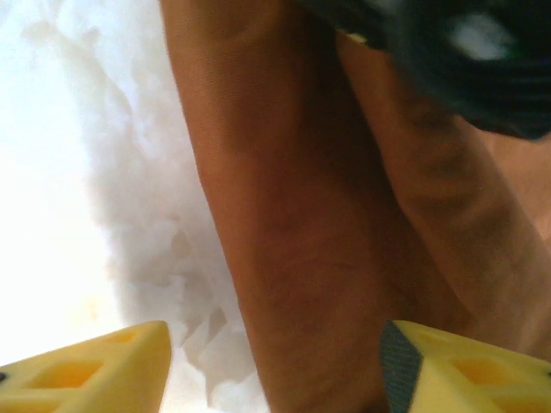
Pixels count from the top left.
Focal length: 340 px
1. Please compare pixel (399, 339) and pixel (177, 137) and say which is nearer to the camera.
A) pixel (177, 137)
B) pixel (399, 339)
B)
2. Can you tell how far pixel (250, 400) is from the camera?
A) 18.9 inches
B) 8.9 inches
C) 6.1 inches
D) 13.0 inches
C)
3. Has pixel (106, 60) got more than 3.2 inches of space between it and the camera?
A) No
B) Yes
B)
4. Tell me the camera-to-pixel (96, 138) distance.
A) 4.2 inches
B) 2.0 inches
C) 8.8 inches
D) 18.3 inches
A)
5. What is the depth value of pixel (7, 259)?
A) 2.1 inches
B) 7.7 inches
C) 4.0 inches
C)
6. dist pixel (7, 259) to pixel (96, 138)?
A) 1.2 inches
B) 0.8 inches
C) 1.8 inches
C)
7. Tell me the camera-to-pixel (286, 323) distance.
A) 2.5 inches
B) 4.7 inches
B)
